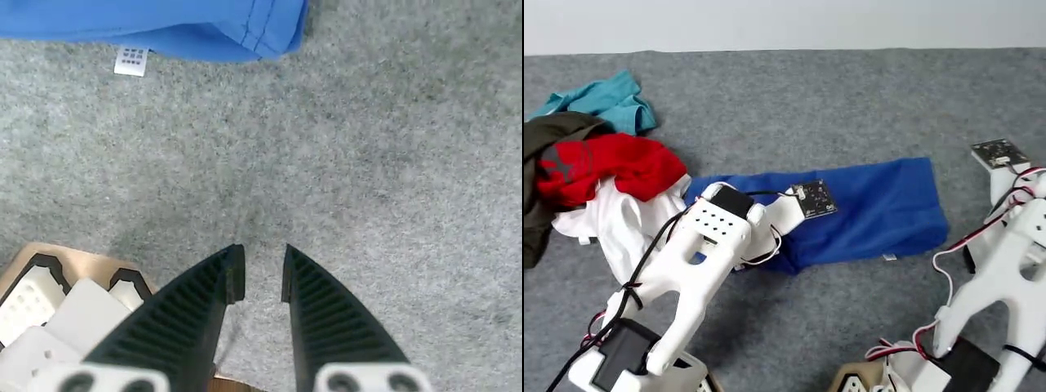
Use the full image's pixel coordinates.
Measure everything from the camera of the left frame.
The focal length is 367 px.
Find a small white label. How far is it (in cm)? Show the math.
Location: (130, 58)
Endpoints: (115, 60), (145, 63)
Apparent size = sqrt((145 - 115)**2 + (63 - 60)**2) = 30 px
Physical size ~ 1.6 cm
Depth = focal length * physical size / apparent size = 367 * 1.6 / 30 = 19.6 cm
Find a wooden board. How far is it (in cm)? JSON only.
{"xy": [77, 263], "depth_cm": 24.9}
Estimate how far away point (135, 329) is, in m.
0.089
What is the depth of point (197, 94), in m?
0.202
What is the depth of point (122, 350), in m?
0.082
